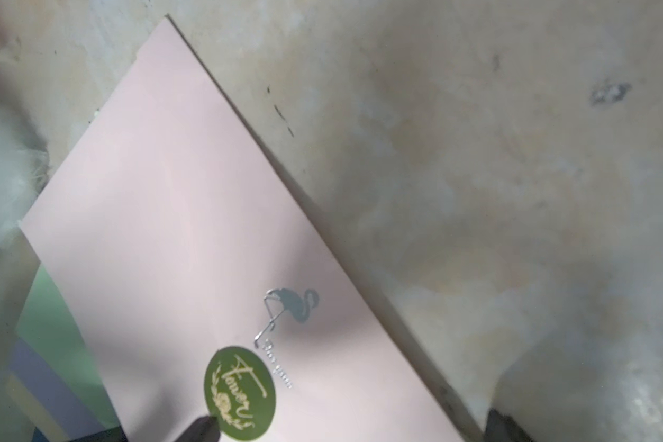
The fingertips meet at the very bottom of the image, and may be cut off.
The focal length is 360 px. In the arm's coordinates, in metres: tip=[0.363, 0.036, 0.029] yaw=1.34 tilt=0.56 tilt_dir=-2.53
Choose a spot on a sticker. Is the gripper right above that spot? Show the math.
Sticker: at (239, 394)
Going straight down, the gripper lands at: (367, 401)
Gap right in the picture ~ -0.049 m
Gap up in the picture ~ -0.009 m
Picture right, in the arm's axes = (cos(yaw), sin(yaw)) = (cos(1.34), sin(1.34)) = (0.229, 0.973)
Picture up, in the arm's axes = (-sin(yaw), cos(yaw)) = (-0.973, 0.229)
Move = gap right * picture right + gap up * picture up = -0.049 * (0.229, 0.973) + (-0.009) * (-0.973, 0.229) = (-0.002, -0.050) m
New position = tip + move = (0.363, 0.036) + (-0.002, -0.050) = (0.361, -0.014) m
Length of the move = sqrt((-0.002)**2 + (-0.050)**2) = 0.050 m
Lined up (within 0.02 m)? 0.050 >= 0.02, so no
